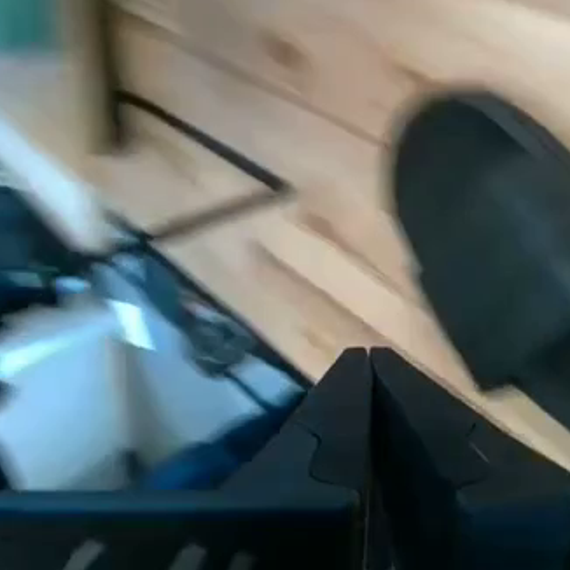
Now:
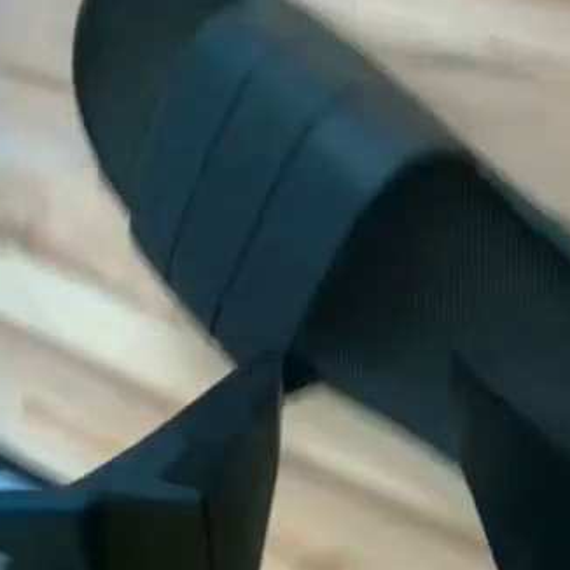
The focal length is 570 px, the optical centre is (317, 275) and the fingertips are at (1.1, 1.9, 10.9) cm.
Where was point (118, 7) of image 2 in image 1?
[433, 133]
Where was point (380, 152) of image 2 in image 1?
out of view
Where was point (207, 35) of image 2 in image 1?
[495, 184]
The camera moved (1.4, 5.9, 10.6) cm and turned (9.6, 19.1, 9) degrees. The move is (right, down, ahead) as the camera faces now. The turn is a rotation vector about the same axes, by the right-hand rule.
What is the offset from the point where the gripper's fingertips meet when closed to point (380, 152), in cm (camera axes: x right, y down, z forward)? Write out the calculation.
In image 1: out of view, so can't triangulate
Estimated depth ≈ 13.3 cm
Right of the camera = (x - centre x) · depth / focal length = (380 - 317) · 13.3 / 570 = 1.5 cm
Down from the camera = (y - centre y) · depth / focal length = (152 - 275) · 13.3 / 570 = -2.9 cm
Offset = (right, down, depth) - fingertips = (1.5, -2.9, 13.3) - (1.1, 1.9, 10.9) = (0.4, -4.8, 2.4) cm
If I closed now, would that point be between the fingertips? no
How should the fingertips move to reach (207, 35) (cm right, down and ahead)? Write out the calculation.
In image 1: (495, 184)
Lens distortion: small
Without the rotation = (495, 184) rotated by (-9.6, -19.1, -9) degrees = (291, 272)
Shift in y = 272 - 35 = 237 px
Pixels from centre = 272 - 275 = -3 px
Depth = (focal length · move down - pixels from centre · move ahead) / shift = (570 · 5.9 - (-3) · 10.6) / 237 = (3363 - (-31.8)) / 237 = 3394.8 / 237 = 14.3 cm
Right of the camera = (x - centre x) · depth / focal length = (207 - 317) · 14.3 / 570 = -2.8 cm
Down from the camera = (y - centre y) · depth / focal length = (35 - 275) · 14.3 / 570 = -6.0 cm
Offset = (right, down, depth) - fingertips = (-2.8, -6.0, 14.3) - (1.1, 1.9, 10.9) = (-3.9, -7.9, 3.4) cm
If I closed now, would that point be between the fingertips? no
